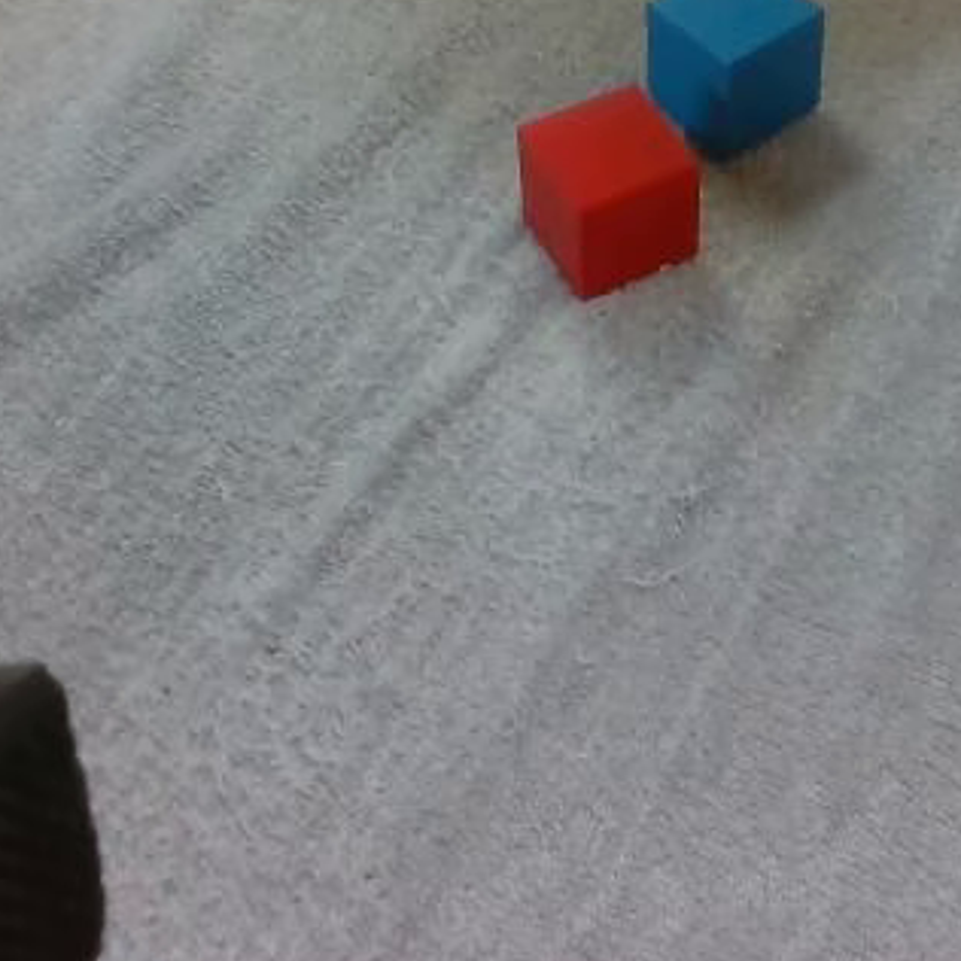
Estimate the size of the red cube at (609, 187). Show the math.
Physical span ~ 5.1 cm
Edges: (579, 106), (642, 274)
Span in pixels = sqrt((642 - 579)**2 + (274 - 106)**2) = 179 px
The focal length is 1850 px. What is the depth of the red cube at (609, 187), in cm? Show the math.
Distance = focal length * physical span / span in pixels = 1850 * 5.1 / 179 = 52.7 cm
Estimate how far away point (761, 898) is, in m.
0.401
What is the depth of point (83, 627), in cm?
44.6
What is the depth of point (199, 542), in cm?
46.3
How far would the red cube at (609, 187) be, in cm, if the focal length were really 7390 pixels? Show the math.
Distance = focal length * physical span / span in pixels = 7390 * 5.1 / 179 = 210.6 cm
